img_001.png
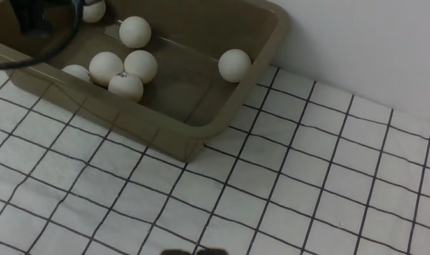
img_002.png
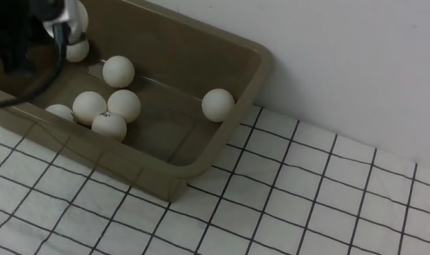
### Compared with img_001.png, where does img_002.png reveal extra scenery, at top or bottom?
top

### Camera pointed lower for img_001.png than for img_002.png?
yes

